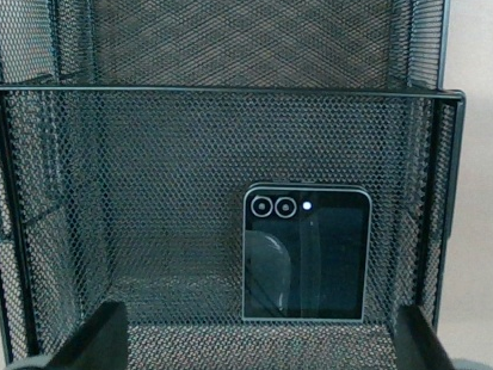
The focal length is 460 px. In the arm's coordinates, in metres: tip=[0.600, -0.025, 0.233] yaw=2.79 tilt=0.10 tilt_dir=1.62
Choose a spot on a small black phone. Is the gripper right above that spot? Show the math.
Small black phone: pixel (306, 230)
Spot straight below the gripper: (268, 218)
Error right in the picture ≈ 0.021 m
Error up in the picture ≈ -0.008 m
Picture right, in the arm's axes = (cos(yaw), sin(yaw)) = (cos(2.79), sin(2.79)) = (-0.939, 0.344)
Picture up, in the arm's axes = (-sin(yaw), cos(yaw)) = (-0.344, -0.939)
Move = error right × picture right + error up × picture up = 0.021 × (-0.939, 0.344) + (-0.008) × (-0.344, -0.939) = (-0.017, 0.015) m
Target = tip + move = (0.600, -0.025) + (-0.017, 0.015) = (0.583, -0.010) m
Distance to move = √((-0.017)² + 0.015²) = 0.023 m
Lined up (within 0.02 m)? 0.023 ≥ 0.02, so no
